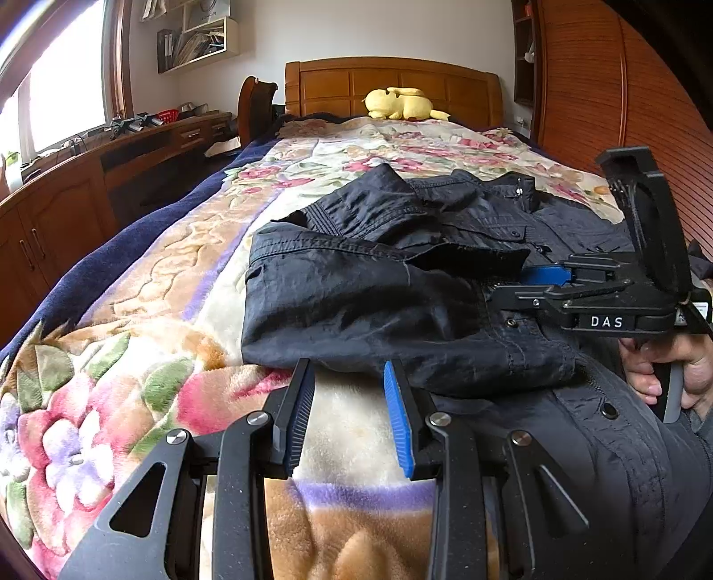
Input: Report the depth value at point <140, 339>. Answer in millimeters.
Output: 182 millimeters.
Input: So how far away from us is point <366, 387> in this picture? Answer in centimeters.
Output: 15 centimeters.
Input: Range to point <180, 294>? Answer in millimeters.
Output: 232 millimeters.
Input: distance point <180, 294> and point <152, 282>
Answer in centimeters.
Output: 6 centimeters.
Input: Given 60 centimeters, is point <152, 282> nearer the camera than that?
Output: Yes.
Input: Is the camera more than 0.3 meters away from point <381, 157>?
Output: Yes.
